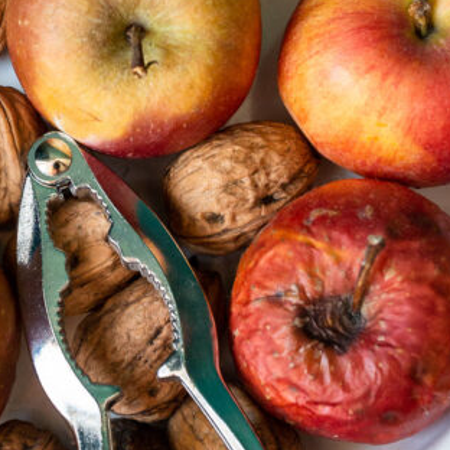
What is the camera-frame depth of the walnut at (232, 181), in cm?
54.7
